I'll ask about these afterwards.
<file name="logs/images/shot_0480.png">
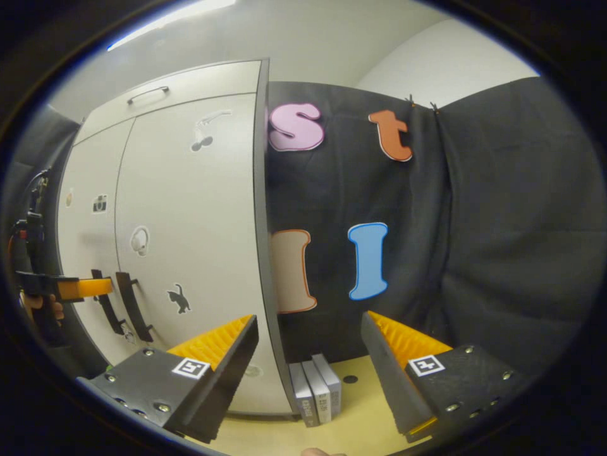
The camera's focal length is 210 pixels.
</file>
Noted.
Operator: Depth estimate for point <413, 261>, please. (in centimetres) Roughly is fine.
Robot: 73
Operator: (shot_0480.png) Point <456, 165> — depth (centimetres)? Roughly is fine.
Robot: 70
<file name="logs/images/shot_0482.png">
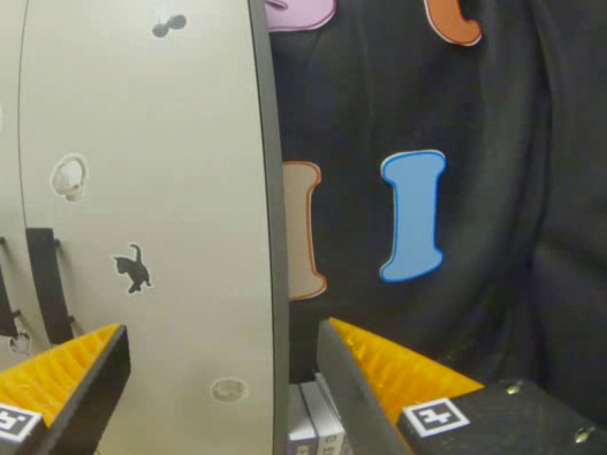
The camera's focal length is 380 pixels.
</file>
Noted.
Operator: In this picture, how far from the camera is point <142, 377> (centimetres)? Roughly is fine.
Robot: 38
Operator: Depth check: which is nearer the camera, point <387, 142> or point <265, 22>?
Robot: point <265, 22>
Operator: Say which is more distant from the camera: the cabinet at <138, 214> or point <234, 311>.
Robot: point <234, 311>
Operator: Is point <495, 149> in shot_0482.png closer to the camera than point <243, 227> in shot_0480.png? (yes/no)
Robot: no
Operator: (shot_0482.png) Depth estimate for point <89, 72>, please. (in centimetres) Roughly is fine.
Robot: 29
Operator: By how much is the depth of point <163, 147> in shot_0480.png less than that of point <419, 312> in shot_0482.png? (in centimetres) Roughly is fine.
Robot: 65
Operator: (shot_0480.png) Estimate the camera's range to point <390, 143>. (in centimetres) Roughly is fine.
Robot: 70
